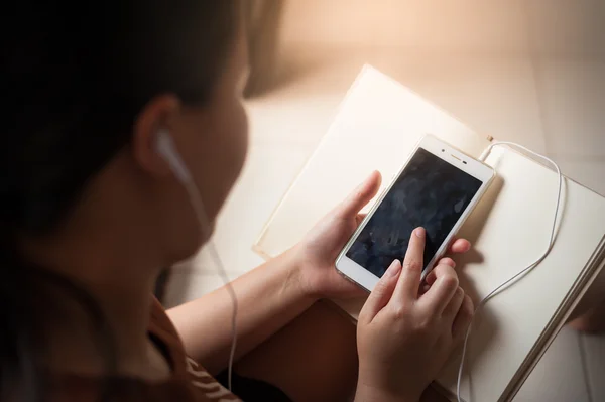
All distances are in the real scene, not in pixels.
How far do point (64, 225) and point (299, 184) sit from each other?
1.30 feet

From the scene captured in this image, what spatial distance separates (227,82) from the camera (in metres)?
0.32

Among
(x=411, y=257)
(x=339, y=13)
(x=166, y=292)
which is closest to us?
(x=411, y=257)

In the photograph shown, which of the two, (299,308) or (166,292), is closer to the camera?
(299,308)

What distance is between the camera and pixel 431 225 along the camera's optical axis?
594 mm

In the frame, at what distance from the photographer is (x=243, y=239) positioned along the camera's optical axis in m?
0.93

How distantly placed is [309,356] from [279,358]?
0.03m

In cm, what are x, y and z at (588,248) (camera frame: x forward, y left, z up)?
(55, -31, -5)

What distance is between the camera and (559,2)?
42.1 inches

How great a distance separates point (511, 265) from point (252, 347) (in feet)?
1.02

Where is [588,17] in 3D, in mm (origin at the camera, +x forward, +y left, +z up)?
(1050, -593, 381)

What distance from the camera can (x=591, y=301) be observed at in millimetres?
721

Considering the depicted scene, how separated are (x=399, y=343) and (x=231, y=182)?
0.27 metres

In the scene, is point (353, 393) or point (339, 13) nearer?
point (353, 393)

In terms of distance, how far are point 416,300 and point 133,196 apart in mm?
353

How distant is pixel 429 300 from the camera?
21.1 inches

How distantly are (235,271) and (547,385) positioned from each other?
1.81 ft

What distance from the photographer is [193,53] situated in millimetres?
278

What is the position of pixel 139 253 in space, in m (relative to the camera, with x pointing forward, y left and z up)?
(0.34, 0.11, -0.04)

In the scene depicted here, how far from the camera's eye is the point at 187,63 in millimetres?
275

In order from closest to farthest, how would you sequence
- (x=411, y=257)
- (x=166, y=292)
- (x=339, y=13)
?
(x=411, y=257), (x=166, y=292), (x=339, y=13)

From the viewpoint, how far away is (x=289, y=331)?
1.97 ft

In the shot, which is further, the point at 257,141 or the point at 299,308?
the point at 257,141
